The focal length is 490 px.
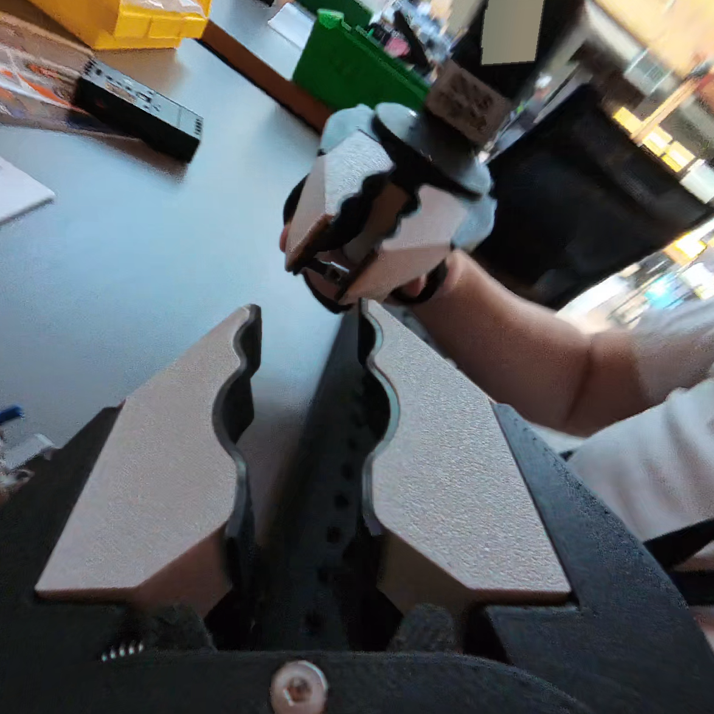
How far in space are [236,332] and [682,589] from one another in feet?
0.842

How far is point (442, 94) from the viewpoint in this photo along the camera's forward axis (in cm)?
26.5

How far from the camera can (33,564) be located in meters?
0.063

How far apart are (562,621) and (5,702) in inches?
2.53

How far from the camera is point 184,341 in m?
0.292

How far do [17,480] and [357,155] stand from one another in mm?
195

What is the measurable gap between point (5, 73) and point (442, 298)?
1.243ft

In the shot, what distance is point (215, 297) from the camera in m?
0.339

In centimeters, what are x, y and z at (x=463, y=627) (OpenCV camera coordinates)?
(1.4, 3.6, 6.7)

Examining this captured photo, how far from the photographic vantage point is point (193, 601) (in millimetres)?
69

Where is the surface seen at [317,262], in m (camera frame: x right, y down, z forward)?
(-0.016, -0.035, 0.175)

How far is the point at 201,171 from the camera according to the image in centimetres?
45.0

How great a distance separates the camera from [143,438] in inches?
3.31

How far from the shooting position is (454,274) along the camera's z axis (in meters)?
0.362

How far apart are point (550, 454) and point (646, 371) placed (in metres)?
0.382

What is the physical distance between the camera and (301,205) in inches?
7.37

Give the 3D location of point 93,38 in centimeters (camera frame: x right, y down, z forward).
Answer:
(-26.6, -32.2, 46.3)
